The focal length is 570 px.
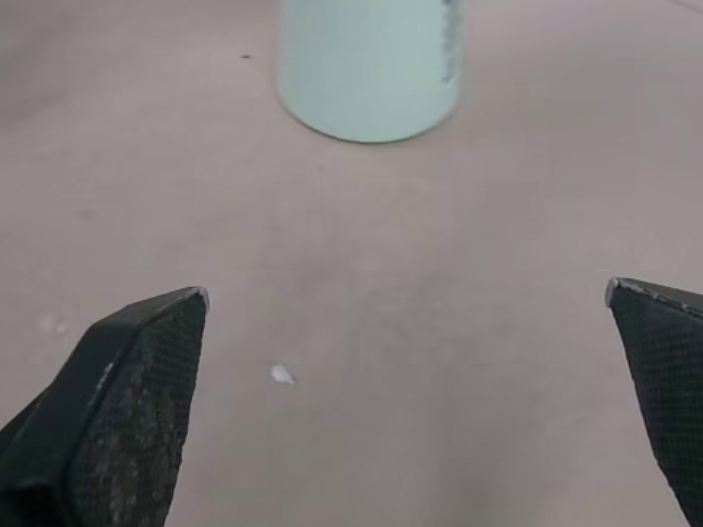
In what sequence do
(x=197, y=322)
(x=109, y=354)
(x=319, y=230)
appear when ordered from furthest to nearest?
1. (x=319, y=230)
2. (x=197, y=322)
3. (x=109, y=354)

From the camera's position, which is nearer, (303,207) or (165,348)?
(165,348)

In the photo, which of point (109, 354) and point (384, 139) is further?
point (384, 139)

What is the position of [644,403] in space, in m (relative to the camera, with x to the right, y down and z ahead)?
(0.047, 0.022, 0.090)

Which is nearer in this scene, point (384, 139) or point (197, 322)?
point (197, 322)

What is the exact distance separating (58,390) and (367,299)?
129mm

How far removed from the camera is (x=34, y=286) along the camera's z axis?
7.58 inches

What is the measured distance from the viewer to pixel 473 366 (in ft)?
0.563

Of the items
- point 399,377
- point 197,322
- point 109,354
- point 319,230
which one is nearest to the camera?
point 109,354

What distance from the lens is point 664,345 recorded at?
0.275ft

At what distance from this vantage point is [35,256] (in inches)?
7.83

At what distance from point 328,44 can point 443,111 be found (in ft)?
0.178

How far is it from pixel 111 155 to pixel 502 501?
18.5 centimetres

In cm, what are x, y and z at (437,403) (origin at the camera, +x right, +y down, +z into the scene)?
(2.5, 4.0, 16.6)

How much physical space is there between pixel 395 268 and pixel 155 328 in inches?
4.83

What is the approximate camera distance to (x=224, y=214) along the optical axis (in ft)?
0.682

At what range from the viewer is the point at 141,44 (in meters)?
0.259

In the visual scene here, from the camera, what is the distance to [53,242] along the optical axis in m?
0.202

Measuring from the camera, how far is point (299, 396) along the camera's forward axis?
16.9 centimetres

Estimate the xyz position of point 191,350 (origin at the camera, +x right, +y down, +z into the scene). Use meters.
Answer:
(-0.026, 0.014, 0.094)

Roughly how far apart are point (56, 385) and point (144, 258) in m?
0.138

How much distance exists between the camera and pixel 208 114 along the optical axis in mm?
236
